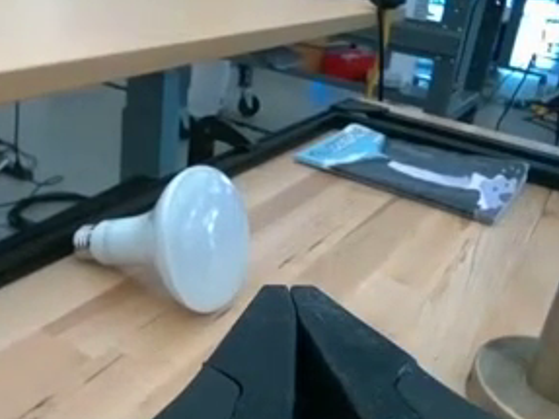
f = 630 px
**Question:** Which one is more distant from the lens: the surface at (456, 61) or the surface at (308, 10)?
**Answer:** My answer is the surface at (456, 61).

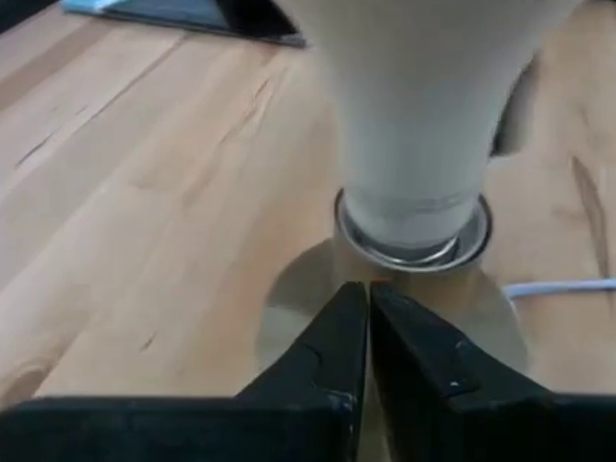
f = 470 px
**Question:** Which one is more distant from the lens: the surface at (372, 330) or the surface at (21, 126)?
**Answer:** My answer is the surface at (21, 126).

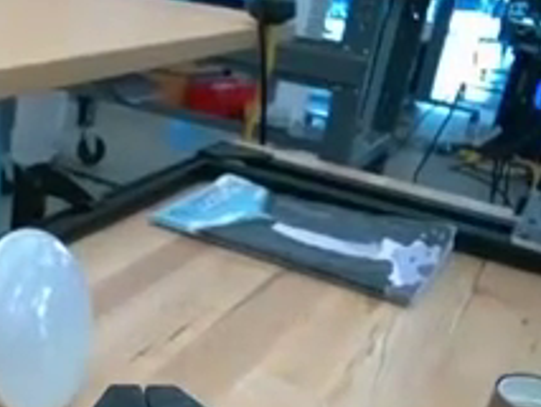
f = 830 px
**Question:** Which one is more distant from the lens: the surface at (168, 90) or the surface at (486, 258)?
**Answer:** My answer is the surface at (168, 90).

